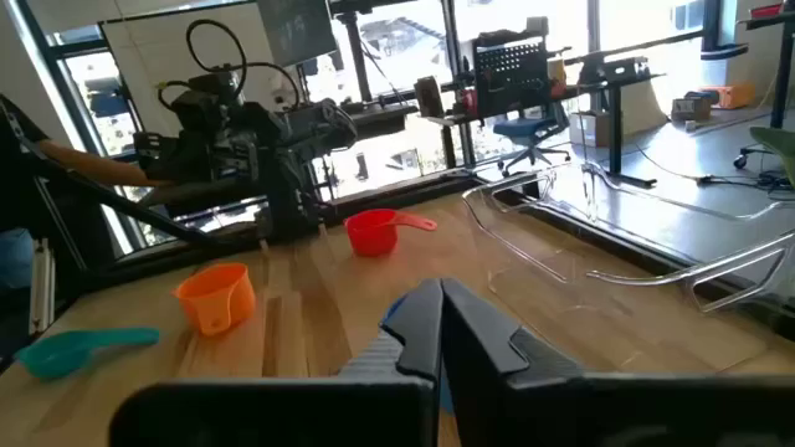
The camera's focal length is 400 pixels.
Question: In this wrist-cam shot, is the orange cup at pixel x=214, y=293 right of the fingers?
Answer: nope

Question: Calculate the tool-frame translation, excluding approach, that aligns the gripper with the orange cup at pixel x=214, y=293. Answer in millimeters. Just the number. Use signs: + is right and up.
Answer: [-228, -179]

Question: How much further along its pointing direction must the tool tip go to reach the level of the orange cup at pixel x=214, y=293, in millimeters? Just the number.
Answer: 304

